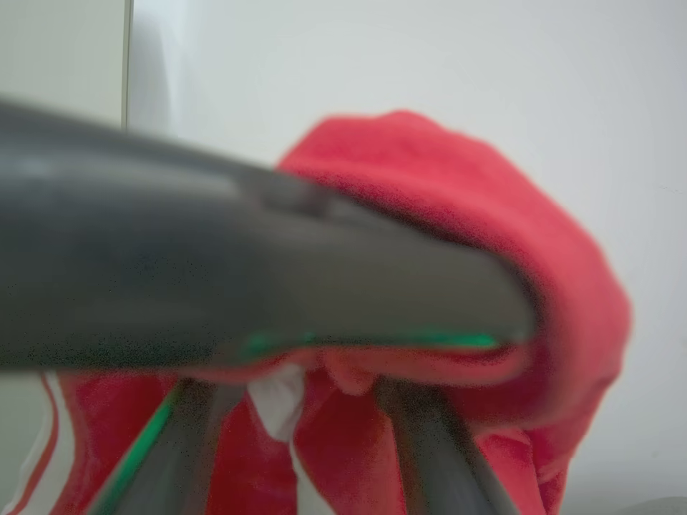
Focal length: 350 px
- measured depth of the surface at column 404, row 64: 0.562 m
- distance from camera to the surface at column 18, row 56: 0.480 m
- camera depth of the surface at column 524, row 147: 0.501 m
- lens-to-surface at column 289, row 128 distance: 0.691 m
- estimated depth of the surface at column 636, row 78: 0.429 m
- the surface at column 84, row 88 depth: 0.576 m
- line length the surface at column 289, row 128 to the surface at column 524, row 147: 0.410 m
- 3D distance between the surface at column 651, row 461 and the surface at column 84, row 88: 1.054 m
